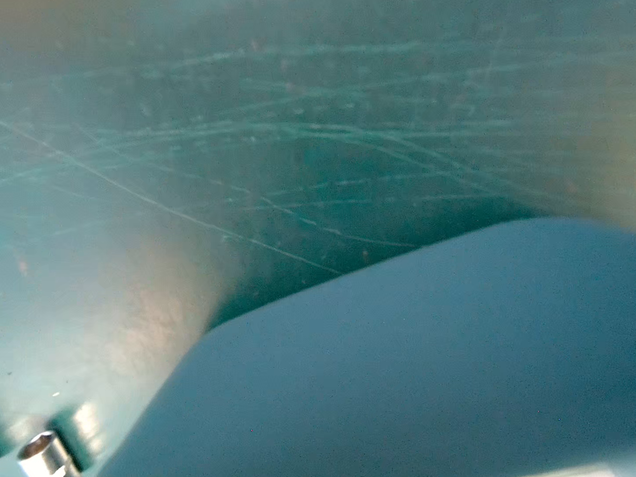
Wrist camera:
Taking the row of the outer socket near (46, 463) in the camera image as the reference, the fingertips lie above it.
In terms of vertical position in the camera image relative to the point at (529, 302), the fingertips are further down.
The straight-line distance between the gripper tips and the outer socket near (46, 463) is 4.1 inches.
